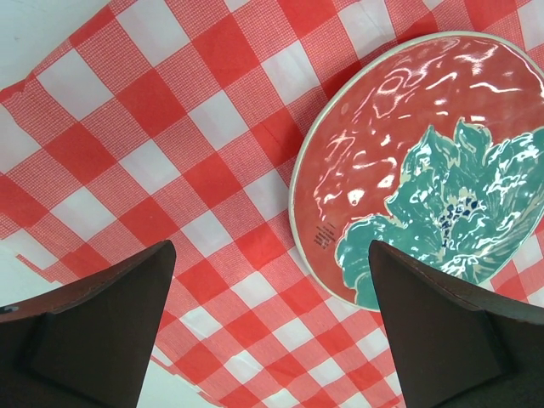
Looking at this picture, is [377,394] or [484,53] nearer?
[484,53]

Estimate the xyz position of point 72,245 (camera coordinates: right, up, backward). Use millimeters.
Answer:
(-141, -25, -232)

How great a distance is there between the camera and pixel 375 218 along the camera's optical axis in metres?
0.265

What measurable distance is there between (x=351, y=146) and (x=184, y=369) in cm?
23.6

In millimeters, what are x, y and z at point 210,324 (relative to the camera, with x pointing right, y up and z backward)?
(-55, -99, -287)

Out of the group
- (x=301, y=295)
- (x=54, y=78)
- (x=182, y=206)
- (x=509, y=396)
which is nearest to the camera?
(x=509, y=396)

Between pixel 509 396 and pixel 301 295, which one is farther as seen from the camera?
pixel 301 295

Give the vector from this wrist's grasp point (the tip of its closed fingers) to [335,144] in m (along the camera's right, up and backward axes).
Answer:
(0.044, 0.062, -0.080)

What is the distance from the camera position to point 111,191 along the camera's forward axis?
0.748 ft

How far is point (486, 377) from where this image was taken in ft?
0.222

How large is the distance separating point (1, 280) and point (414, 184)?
317mm

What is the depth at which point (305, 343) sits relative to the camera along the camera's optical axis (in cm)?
31.3

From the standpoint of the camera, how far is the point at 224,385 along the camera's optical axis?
0.310 metres

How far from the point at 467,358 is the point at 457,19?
23.4cm

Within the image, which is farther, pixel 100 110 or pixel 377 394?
pixel 377 394

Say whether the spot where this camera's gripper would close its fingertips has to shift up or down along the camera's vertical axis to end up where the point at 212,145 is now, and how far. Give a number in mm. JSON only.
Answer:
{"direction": "up", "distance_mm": 61}

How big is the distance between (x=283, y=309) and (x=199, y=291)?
0.075m

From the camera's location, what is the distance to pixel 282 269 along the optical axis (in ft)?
0.906

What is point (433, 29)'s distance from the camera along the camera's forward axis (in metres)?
0.221

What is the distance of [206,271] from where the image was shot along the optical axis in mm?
267

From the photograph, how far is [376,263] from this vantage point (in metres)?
0.139

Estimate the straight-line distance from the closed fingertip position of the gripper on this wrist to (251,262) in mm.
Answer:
122

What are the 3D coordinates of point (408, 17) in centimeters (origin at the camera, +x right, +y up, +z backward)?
(8.7, 12.4, -21.4)

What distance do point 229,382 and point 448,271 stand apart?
0.223m

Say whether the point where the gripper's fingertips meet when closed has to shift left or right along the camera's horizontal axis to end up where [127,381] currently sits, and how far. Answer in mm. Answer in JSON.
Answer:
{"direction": "left", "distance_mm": 44}

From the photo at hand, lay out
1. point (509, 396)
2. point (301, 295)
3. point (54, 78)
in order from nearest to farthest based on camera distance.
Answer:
point (509, 396)
point (54, 78)
point (301, 295)

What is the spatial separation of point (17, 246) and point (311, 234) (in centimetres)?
20.0
